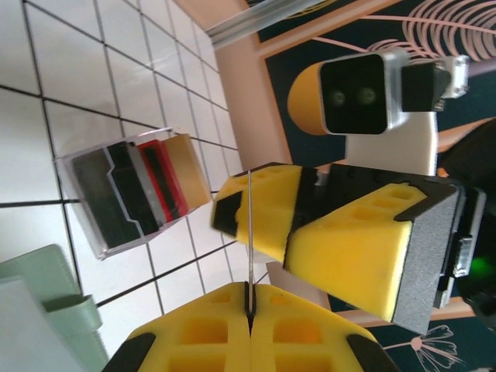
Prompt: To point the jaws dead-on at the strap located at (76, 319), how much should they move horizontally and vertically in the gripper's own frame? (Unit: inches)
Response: 4.3 in to the left / 3.4 in down.

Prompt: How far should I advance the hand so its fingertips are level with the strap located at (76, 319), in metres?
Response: 0.064 m.

